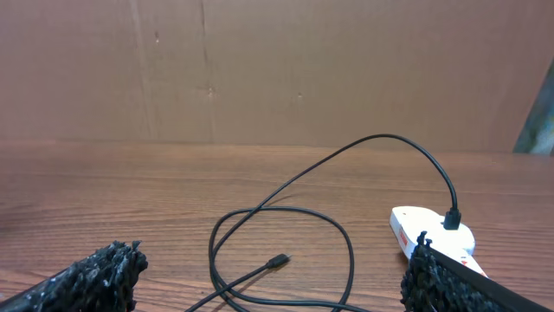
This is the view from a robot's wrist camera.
The distance from the camera to the table at pixel (303, 270) comes out to 31.9 cm.
Relative to the camera, the brown cardboard wall at pixel (260, 70) sits at a depth of 57.5 cm.
In camera coordinates, pixel (104, 163) has a depth of 55.5 cm.
